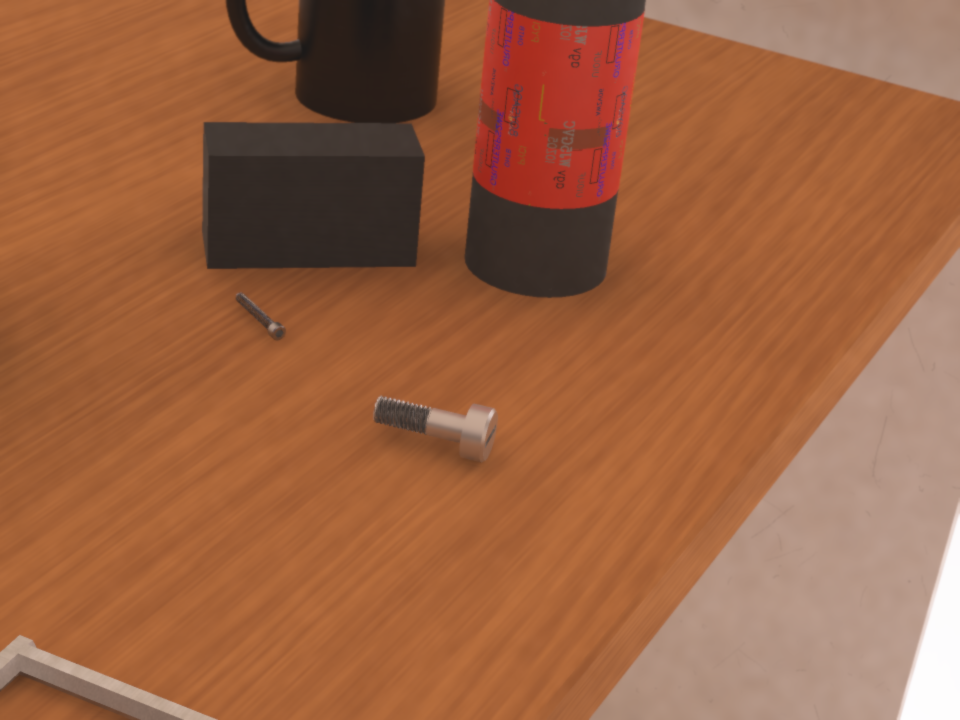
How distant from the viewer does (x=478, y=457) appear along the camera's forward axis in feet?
1.909

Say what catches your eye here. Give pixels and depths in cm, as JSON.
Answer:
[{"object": "bolt", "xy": [443, 424], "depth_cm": 58.5}]

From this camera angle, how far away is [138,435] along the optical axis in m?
0.585

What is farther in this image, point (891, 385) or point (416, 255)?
point (891, 385)

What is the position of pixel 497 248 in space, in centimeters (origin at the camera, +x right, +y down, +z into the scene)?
(0.7, -4.5, 69.2)

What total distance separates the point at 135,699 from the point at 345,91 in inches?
16.83

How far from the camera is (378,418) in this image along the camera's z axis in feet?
1.944

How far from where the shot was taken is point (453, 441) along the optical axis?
58.8 centimetres

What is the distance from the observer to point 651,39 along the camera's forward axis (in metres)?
0.978

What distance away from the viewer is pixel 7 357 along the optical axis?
24.41 inches

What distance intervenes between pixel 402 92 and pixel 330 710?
0.421 meters

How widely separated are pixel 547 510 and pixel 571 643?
6.7 centimetres

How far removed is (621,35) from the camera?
25.54 inches

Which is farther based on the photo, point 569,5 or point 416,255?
point 416,255

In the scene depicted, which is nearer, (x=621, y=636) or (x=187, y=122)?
(x=621, y=636)

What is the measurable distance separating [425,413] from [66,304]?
16.0 centimetres

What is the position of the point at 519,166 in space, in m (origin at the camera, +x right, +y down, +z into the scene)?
(0.015, -0.075, 0.671)

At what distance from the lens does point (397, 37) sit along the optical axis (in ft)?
2.675
